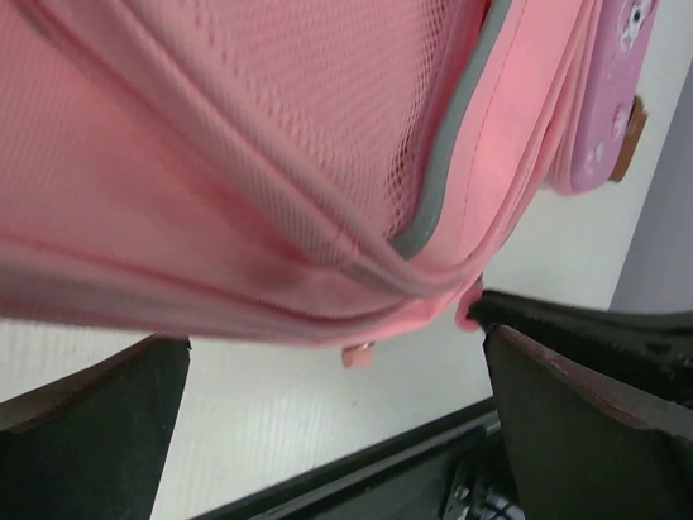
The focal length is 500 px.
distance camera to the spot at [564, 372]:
10.5 centimetres
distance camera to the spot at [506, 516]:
53.1 centimetres
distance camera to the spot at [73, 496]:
8.6 centimetres
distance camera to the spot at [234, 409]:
25.3 centimetres
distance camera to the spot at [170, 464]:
23.4 centimetres
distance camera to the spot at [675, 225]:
67.4 centimetres
